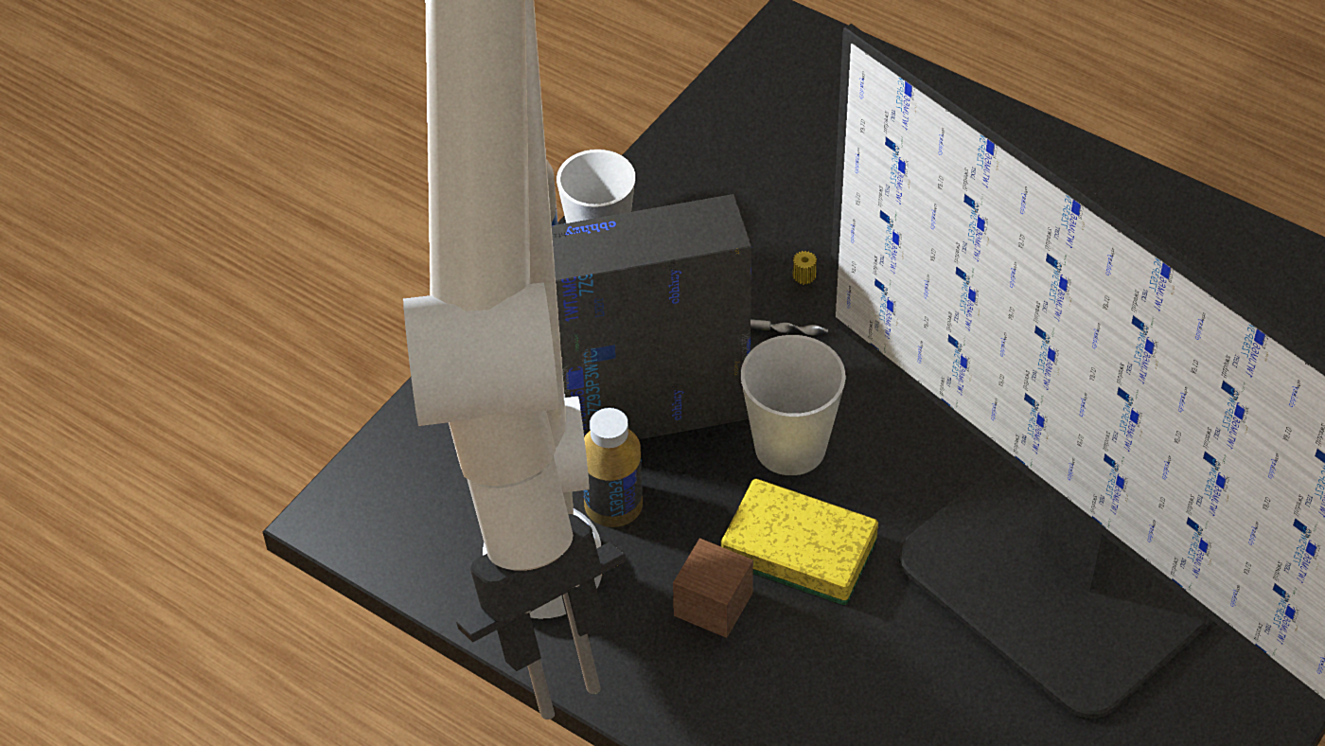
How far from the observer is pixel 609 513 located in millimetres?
1981

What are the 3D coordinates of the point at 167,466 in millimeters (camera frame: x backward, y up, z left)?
(-2801, -107, 570)

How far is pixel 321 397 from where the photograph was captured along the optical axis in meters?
2.860

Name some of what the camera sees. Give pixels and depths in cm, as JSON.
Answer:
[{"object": "box", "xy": [656, 314], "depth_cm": 193.1}, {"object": "gear", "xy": [804, 267], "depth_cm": 214.2}]

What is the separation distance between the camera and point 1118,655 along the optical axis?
6.227 ft

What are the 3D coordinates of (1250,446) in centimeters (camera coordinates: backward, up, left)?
(-164.7, -5.0, -39.8)

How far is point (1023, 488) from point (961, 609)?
0.435 feet

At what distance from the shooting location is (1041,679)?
188.6cm

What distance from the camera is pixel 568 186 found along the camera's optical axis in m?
2.139

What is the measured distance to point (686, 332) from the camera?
195.6 centimetres

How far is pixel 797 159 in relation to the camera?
2254mm

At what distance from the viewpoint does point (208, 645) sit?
2.646 metres

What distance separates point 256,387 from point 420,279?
0.811 ft

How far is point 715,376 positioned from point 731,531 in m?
0.136

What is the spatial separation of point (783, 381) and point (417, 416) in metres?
0.734

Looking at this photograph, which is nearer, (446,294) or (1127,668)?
(446,294)

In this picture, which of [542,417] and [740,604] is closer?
[542,417]

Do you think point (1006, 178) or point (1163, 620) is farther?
point (1163, 620)
